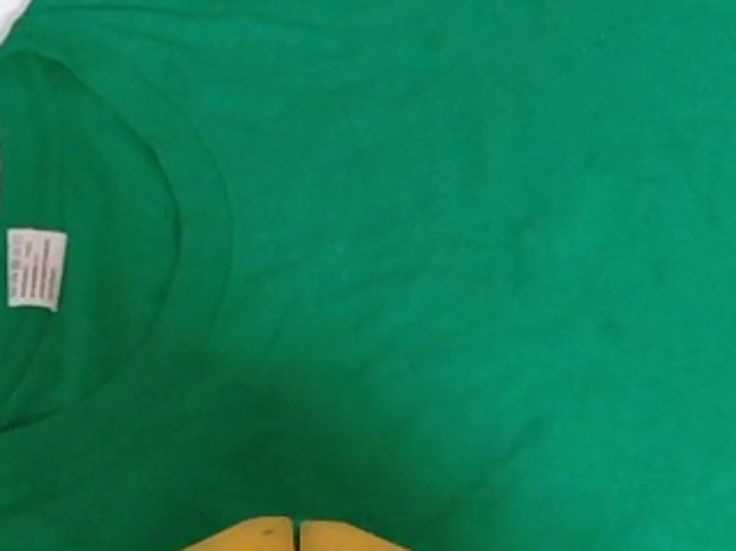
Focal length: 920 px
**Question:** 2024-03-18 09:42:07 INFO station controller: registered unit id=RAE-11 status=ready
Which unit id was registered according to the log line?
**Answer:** RAE-11

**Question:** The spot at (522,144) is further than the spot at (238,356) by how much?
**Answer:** roughly 2.4 inches

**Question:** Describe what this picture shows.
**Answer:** A green T-shirt lies spread out with its collar and white label at the left, and two yellow gripper tips show at the bottom edge.

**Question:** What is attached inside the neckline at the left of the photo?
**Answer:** a small white label

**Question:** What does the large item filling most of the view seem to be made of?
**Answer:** soft woven or knit fabric

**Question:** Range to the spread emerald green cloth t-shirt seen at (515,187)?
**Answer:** roughly 15.2 inches

